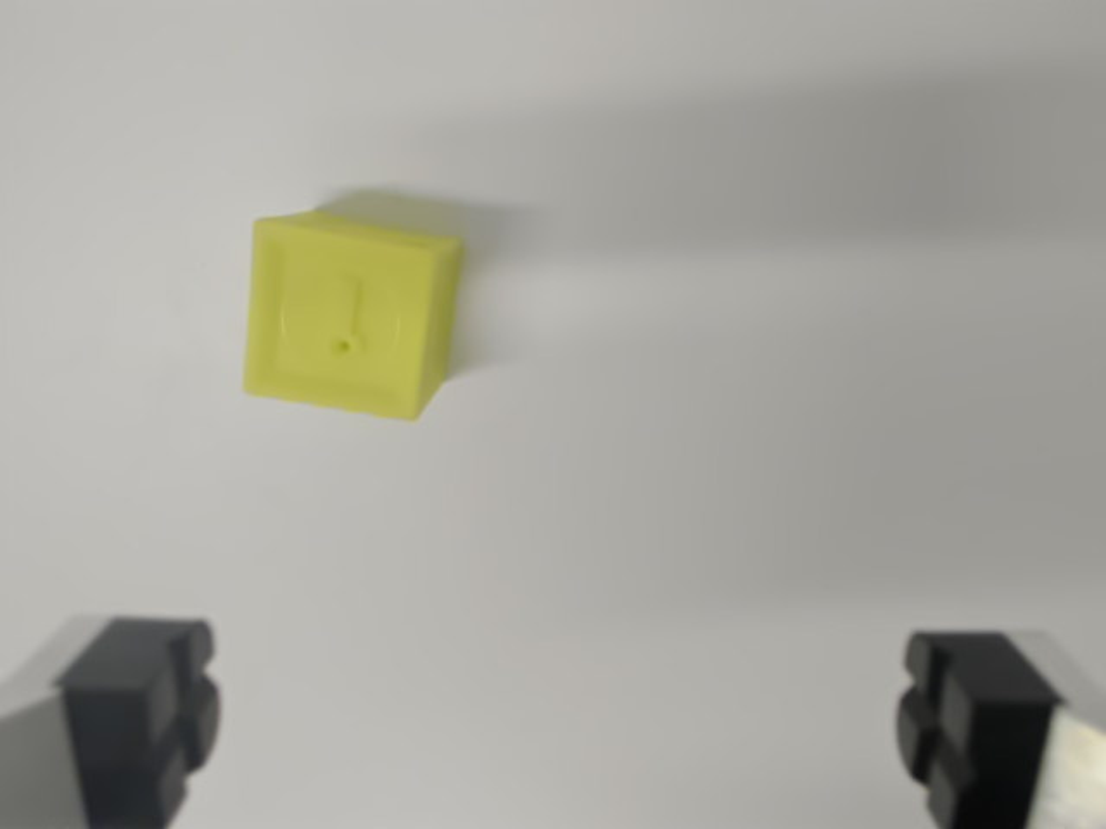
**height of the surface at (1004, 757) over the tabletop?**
About 239 mm.

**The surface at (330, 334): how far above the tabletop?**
About 49 mm.

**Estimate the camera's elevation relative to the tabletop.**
About 318 mm.

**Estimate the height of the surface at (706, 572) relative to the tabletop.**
About 0 mm.

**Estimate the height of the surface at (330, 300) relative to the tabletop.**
About 49 mm.

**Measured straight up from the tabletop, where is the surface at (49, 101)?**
About 0 mm.

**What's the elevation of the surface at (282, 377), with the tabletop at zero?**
About 50 mm.

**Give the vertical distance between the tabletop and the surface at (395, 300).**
About 49 mm.

